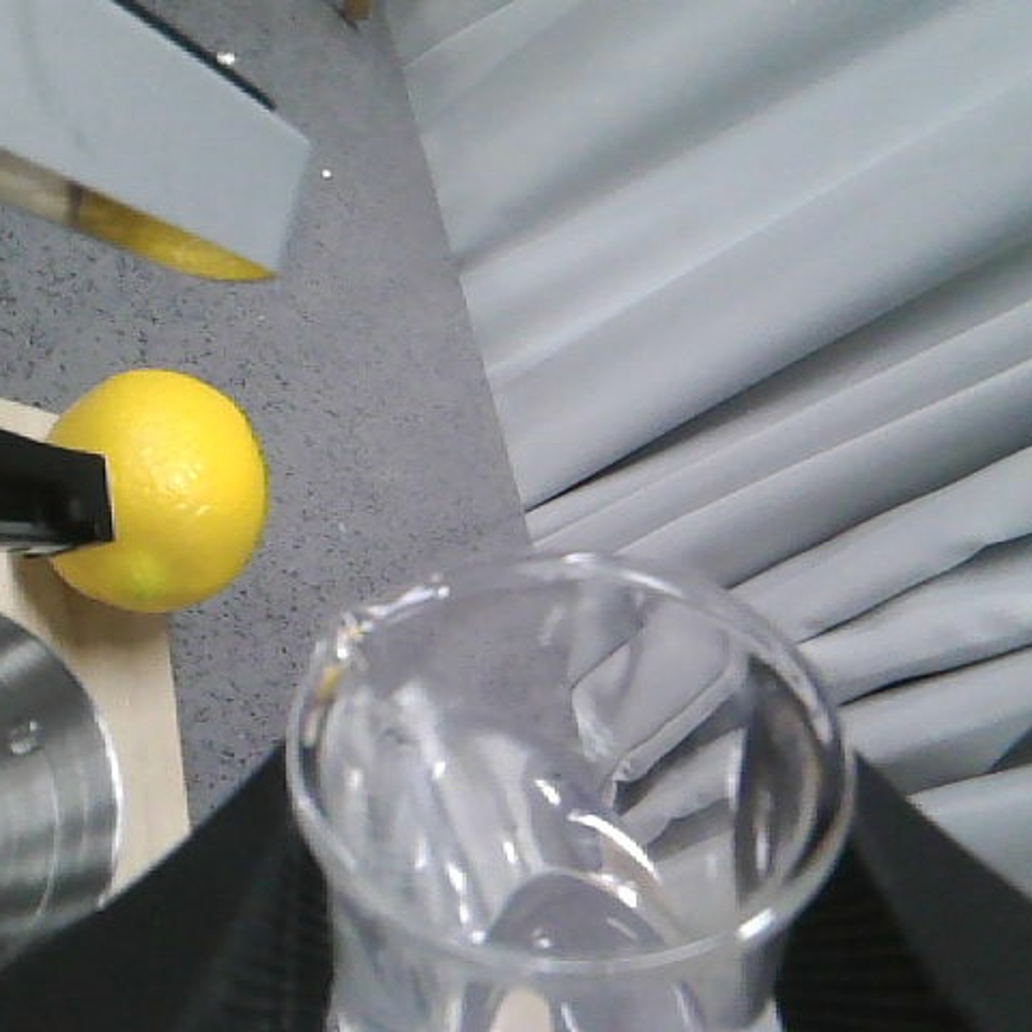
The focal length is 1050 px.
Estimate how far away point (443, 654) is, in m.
0.110
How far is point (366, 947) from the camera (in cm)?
8.5
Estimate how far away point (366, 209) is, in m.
0.666
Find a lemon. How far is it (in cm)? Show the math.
Location: (177, 441)
Endpoints: (155, 370), (159, 611)
Size in pixels = √((159 − 155)² + (611 − 370)²) = 241 px
Actual size ≈ 7.5 cm
Depth = focal length × actual size / size in pixels = 1050 × 7.5 / 241 = 32.7 cm
